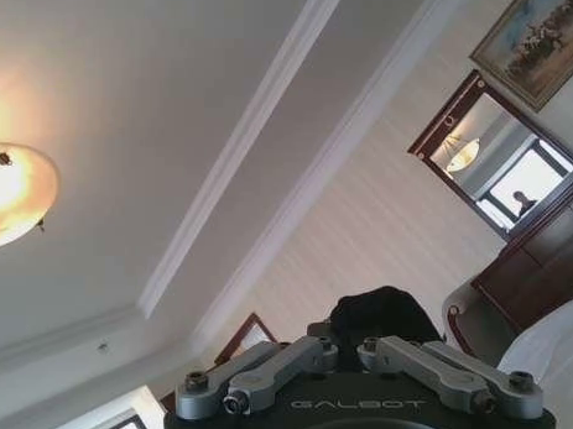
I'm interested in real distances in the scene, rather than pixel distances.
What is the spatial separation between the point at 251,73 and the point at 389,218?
1.62 m

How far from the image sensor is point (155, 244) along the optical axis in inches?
145.05

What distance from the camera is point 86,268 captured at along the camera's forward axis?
331.7 centimetres

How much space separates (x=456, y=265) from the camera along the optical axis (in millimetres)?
3539

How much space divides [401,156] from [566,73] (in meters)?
1.24

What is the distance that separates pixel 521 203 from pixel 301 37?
70.85 inches

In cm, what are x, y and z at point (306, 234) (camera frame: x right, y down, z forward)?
(18.3, 18.0, 436.8)

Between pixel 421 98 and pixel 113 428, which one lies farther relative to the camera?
pixel 113 428

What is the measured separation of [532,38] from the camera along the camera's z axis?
300.7 cm

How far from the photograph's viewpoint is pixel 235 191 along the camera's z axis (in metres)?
3.63

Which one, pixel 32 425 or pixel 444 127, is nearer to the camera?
pixel 444 127

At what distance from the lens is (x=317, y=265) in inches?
170.69

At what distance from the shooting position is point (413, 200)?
12.076ft

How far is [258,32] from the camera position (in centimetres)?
270.3

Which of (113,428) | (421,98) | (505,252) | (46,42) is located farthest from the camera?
(113,428)

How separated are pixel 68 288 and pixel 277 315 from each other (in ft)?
6.62

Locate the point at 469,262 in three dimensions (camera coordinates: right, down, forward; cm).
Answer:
(134.3, 35.5, 347.4)

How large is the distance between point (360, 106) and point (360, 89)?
16.1 cm

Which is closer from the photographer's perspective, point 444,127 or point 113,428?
point 444,127

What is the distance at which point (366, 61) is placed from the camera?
11.293 ft

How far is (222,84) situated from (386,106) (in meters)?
1.45

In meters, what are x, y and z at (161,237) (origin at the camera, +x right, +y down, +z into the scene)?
(-0.921, 0.176, 3.661)

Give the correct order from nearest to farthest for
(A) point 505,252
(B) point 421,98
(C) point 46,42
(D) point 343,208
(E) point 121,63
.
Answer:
(C) point 46,42
(E) point 121,63
(A) point 505,252
(B) point 421,98
(D) point 343,208
